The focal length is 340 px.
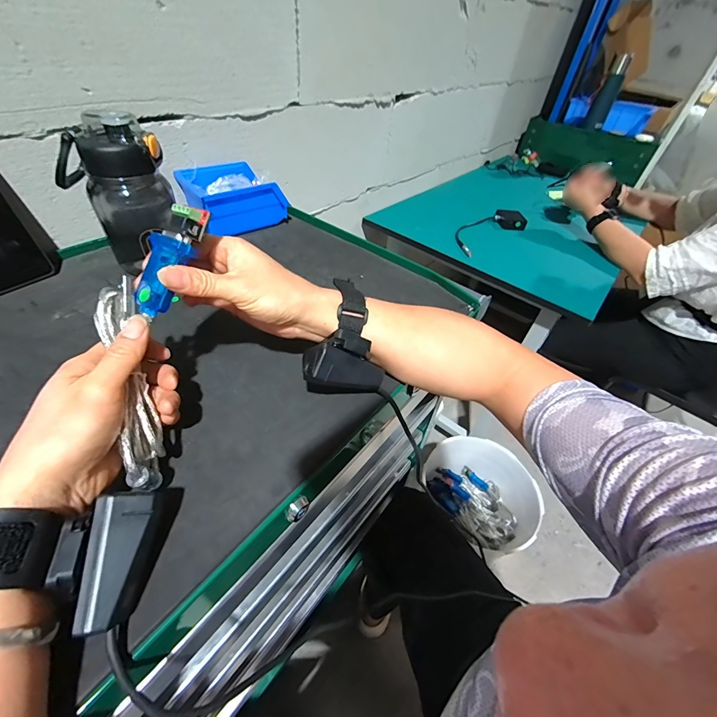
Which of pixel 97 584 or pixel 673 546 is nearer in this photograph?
pixel 97 584

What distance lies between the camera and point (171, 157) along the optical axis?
1.672ft

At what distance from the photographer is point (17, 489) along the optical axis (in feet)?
0.581

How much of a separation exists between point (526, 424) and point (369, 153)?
784 mm

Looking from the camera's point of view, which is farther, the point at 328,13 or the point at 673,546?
the point at 328,13

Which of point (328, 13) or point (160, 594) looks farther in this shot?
point (328, 13)

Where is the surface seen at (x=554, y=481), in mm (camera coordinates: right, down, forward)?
(170, 107, 300)

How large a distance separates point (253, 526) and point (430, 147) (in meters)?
1.145

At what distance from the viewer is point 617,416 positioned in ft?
0.870

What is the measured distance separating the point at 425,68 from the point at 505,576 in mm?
1440

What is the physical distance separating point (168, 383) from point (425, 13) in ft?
3.212

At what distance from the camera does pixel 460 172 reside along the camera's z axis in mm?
1309

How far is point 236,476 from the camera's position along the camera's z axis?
272mm

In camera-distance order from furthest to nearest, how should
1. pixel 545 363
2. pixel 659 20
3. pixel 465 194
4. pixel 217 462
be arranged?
pixel 659 20
pixel 465 194
pixel 545 363
pixel 217 462

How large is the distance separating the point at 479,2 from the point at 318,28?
0.596 meters

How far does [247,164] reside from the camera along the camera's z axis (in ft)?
1.914

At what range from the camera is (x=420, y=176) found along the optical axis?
1077mm

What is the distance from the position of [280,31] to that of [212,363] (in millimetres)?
561

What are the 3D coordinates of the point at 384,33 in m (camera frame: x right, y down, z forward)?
(0.053, -0.668, 0.708)

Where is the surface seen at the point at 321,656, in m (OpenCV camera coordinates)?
(-0.096, 0.768, 0.888)

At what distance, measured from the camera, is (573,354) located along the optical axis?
3.761 ft

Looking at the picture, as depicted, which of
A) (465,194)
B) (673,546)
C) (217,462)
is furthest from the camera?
(465,194)

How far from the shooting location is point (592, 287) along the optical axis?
30.42 inches
